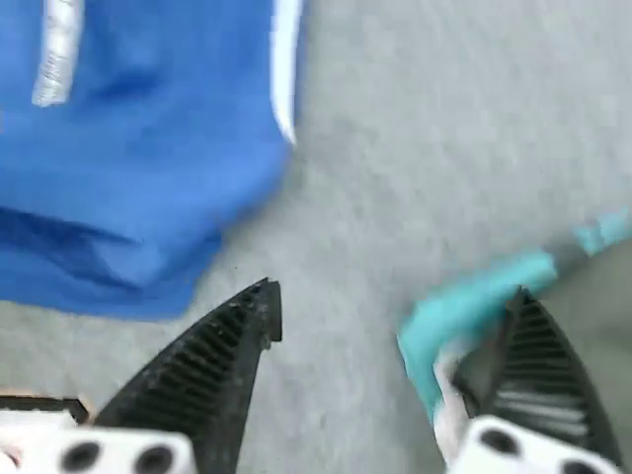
From where the picture was taken, point (x=615, y=51) is about 231 millimetres away.
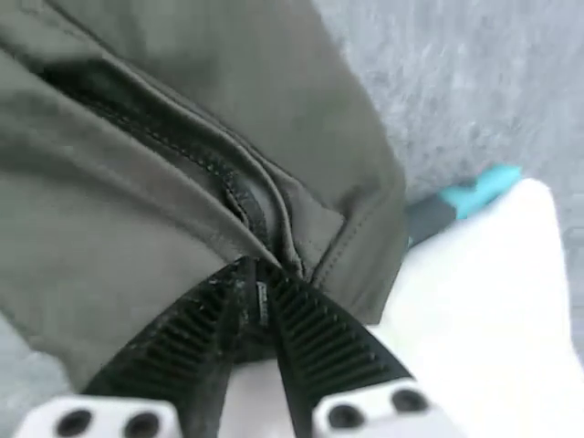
From where the picture was taken, point (x=373, y=76) is about 143 millimetres away.
